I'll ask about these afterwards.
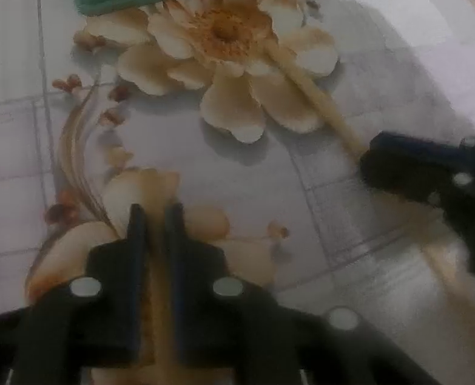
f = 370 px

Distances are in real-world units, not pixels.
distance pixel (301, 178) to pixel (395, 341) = 88 mm
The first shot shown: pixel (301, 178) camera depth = 161 mm
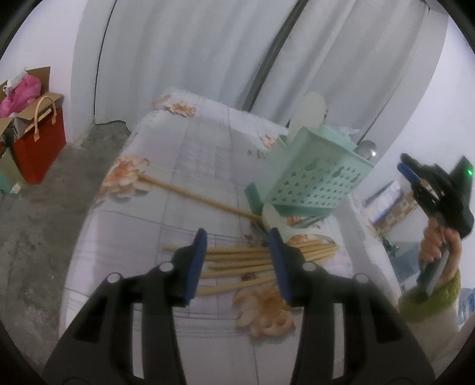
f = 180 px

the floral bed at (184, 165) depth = 277 mm
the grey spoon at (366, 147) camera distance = 255 mm
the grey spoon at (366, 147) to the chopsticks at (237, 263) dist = 279 mm
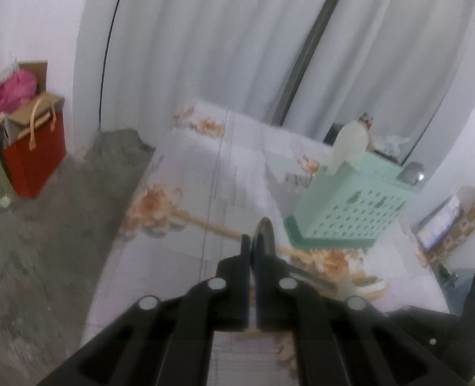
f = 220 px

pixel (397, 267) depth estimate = 322 mm
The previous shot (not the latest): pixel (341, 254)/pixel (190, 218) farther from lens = pixel (341, 254)
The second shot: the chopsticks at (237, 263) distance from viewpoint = 197 mm
